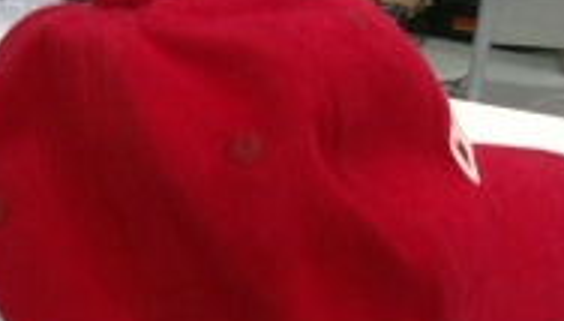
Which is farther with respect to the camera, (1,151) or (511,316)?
(511,316)

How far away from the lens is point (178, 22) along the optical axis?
17.2 cm

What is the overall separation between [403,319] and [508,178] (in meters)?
0.118

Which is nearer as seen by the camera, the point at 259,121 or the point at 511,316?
the point at 259,121

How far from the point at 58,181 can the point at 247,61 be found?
55 millimetres

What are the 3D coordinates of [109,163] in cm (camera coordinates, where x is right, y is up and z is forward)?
(-4.1, -0.1, 15.1)

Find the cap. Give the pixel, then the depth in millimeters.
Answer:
(226, 256), 138 millimeters

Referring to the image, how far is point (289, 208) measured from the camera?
0.140m

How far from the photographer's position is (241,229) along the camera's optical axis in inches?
5.42

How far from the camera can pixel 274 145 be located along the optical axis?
5.63 inches

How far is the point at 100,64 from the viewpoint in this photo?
0.155m

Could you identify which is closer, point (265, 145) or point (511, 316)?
point (265, 145)

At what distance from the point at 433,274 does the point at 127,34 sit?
9.5 cm

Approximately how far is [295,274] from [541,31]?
1.852 m

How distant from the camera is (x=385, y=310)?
154 mm

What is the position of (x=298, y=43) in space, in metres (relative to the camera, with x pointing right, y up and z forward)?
(0.004, 0.028, 0.161)

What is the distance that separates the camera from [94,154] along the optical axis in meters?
0.152

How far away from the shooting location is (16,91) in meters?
0.163
